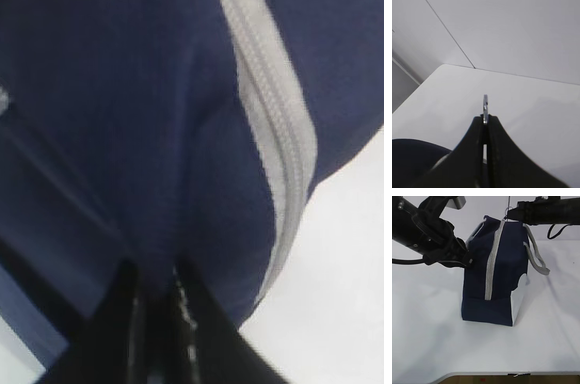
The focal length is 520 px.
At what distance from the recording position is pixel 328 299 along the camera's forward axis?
318 mm

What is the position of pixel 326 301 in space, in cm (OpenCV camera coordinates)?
(7.7, 6.3, 31.8)

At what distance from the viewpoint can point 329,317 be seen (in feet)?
1.033

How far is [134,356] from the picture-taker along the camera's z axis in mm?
80

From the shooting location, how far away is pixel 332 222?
33.4cm

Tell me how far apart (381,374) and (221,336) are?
0.257 m

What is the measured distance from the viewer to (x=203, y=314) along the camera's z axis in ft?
0.306

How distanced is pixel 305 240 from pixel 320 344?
0.194 ft

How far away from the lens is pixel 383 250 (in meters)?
0.334

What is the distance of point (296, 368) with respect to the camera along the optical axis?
0.303 meters

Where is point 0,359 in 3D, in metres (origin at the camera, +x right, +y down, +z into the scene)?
(-0.099, 0.086, 0.271)

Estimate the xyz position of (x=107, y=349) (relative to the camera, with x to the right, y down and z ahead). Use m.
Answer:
(-0.013, 0.024, 0.082)

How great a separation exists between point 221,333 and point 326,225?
0.841 feet

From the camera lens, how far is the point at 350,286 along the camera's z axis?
1.060ft

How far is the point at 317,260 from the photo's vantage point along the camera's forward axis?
0.324 meters
